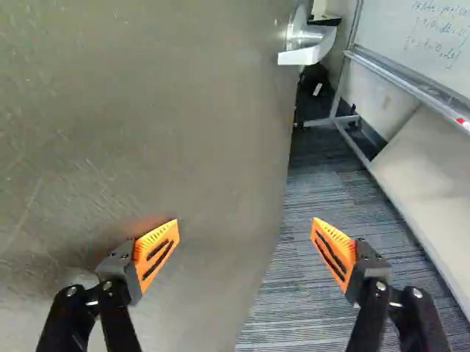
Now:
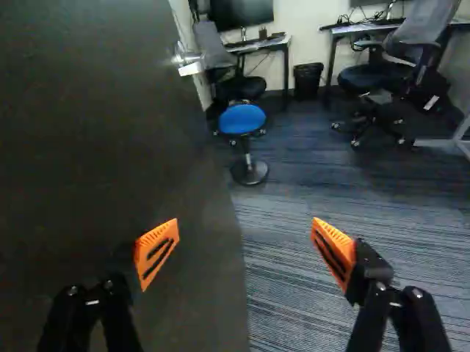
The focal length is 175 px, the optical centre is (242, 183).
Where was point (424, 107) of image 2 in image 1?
[313, 93]
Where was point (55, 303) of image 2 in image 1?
on the gripper
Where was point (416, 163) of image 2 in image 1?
[306, 140]
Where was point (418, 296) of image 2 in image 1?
on the gripper
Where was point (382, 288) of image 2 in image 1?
on the gripper
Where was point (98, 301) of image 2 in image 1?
on the gripper
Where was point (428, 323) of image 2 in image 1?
on the gripper
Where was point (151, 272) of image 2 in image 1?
on the gripper
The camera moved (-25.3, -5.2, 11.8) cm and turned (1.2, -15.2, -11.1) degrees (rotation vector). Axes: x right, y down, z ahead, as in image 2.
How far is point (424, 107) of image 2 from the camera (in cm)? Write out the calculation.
In image 1: (313, 93)
Lens distortion: too large to triangulate
Estimated depth: about 176.3 cm
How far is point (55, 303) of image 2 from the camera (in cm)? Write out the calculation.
In image 1: it moves with the camera, so can't triangulate
Estimated depth: about 9.1 cm
